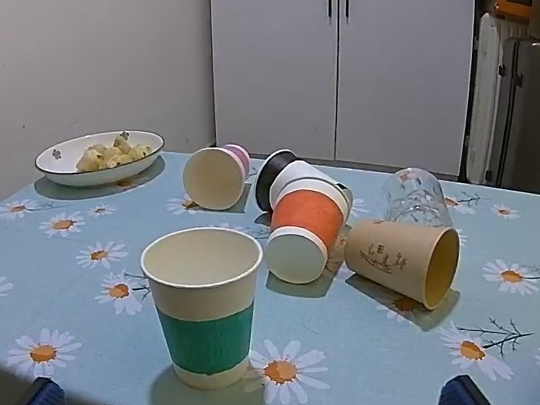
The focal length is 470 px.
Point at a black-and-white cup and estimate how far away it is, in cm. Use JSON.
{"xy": [283, 173], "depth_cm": 49.4}
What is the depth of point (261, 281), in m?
0.421
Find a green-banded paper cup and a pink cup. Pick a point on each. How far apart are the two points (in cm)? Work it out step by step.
Green-banded paper cup: at (204, 306), depth ≈ 26.5 cm
Pink cup: at (215, 176), depth ≈ 54.3 cm
Offset across the image ≈ 12.4 cm
Depth offset = 54.3 − 26.5 = 27.8 cm
Distance = √(offset across the image² + depth offset²) = √(12.4² + 27.8²) = 30.4 cm
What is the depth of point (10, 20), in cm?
81.6
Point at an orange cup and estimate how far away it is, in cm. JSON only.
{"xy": [306, 226], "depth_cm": 39.6}
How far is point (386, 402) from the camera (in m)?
0.291
